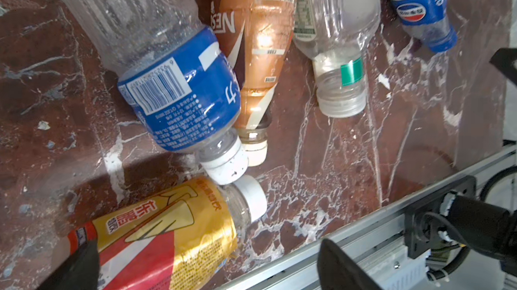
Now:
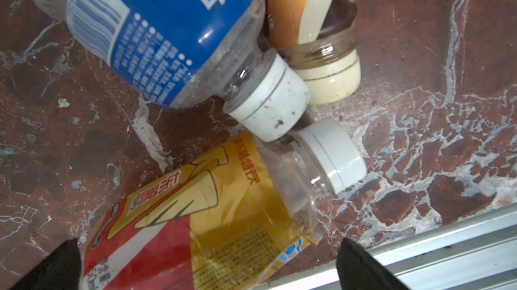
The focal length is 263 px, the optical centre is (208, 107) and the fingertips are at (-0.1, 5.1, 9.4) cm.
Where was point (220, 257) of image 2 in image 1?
[192, 261]
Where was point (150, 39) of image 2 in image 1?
[196, 110]
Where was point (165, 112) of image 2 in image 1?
[136, 152]
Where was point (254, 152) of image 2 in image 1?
[215, 190]
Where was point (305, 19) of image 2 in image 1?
[251, 117]
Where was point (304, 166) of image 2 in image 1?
[237, 203]
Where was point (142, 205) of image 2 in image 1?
[125, 225]
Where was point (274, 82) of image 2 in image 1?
[236, 149]
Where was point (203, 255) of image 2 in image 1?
[182, 260]
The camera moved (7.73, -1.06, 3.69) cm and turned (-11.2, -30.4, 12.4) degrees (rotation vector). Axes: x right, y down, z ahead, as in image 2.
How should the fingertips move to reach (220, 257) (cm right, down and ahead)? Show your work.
Same point in image 1: (192, 261)
Lens distortion: small
With the camera's turn undone = (192, 261) rotated by (11.2, 30.4, -12.4) degrees = (367, 199)
Shift in x = 367 - 220 = 147 px
Pixels from centre = 367 - 208 = 159 px
Depth = (focal length · move right - pixels from centre · move ahead) / shift = (263 · 7.73 - 159 · 3.69) / 147 = (2032.99 - 586.71) / 147 = 1446.28 / 147 = 9.8 cm
Right of the camera ≈ 0.5 cm
Down from the camera ≈ 5.3 cm
Offset = (right, down, depth) - fingertips = (0.5, 5.3, 9.8) - (-0.1, 5.1, 9.4) = (0.6, 0.2, 0.4) cm
Between the fingers? yes
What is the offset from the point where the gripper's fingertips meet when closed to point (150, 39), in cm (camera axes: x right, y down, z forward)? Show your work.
Same point in image 1: (196, 110)
Lens distortion: small
With the camera's turn undone = (196, 110) rotated by (11.2, 30.4, -12.4) degrees = (342, 40)
Shift in x = 342 - 150 = 192 px
Pixels from centre = 342 - 208 = 134 px
Depth = (focal length · move right - pixels from centre · move ahead) / shift = (263 · 7.73 - 134 · 3.69) / 192 = (2032.99 - 494.46) / 192 = 1538.53 / 192 = 8.0 cm
Right of the camera ≈ -1.8 cm
Down from the camera ≈ -1.9 cm
Offset = (right, down, depth) - fingertips = (-1.8, -1.9, 8.0) - (-0.1, 5.1, 9.4) = (-1.7, -7.0, -1.4) cm
Between the fingers? no
